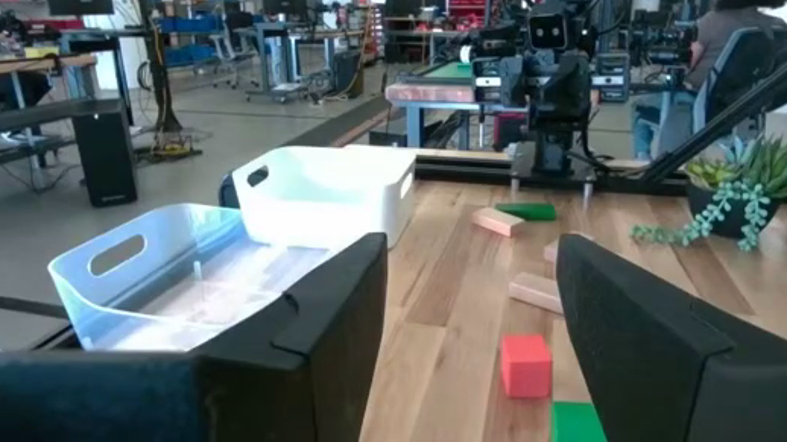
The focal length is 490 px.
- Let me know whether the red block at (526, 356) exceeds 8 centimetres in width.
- no
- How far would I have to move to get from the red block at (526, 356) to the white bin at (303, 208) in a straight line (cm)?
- approximately 32.2 centimetres
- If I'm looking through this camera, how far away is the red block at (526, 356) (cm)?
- approximately 34.3 centimetres
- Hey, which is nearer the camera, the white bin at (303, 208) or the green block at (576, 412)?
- the green block
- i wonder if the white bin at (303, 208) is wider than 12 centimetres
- yes
